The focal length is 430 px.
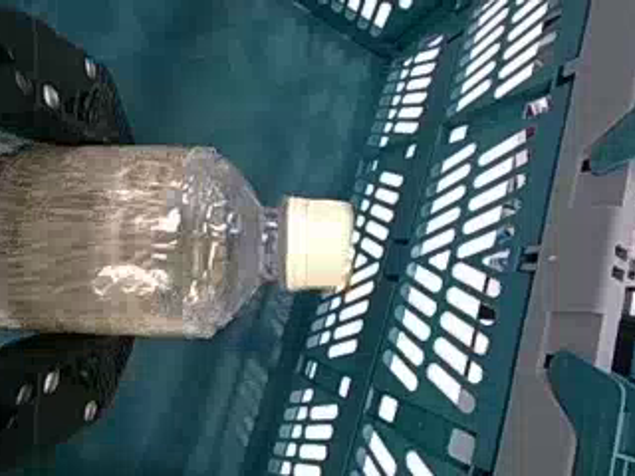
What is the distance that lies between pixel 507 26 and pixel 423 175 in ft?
0.33

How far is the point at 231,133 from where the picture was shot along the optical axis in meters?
0.34

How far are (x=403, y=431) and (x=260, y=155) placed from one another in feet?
0.76

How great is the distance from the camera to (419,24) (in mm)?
368

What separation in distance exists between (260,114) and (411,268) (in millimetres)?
186

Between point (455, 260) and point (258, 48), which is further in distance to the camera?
point (258, 48)

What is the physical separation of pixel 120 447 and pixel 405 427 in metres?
0.21

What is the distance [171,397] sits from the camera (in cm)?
31.6

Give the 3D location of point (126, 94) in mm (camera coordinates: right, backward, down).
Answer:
(-143, -312, -107)

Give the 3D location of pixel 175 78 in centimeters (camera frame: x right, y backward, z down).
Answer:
(-11.1, -32.8, -12.5)

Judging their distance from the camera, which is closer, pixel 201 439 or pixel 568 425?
pixel 568 425

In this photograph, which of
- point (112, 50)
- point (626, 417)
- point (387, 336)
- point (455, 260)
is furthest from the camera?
point (112, 50)

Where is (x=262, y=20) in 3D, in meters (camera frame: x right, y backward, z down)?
(-0.047, -0.364, -0.186)

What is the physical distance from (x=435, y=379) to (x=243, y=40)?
29.8cm

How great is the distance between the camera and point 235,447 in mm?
333

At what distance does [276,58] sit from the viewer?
1.202 ft

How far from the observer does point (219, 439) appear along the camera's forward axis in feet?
1.08

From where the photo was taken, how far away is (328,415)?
0.28 meters

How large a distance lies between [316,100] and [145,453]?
31.4cm

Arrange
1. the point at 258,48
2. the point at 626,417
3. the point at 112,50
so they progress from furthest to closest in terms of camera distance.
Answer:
the point at 258,48 > the point at 112,50 > the point at 626,417

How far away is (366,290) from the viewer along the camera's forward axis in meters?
0.30

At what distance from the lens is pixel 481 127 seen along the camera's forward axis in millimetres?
260

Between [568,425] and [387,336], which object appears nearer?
[568,425]
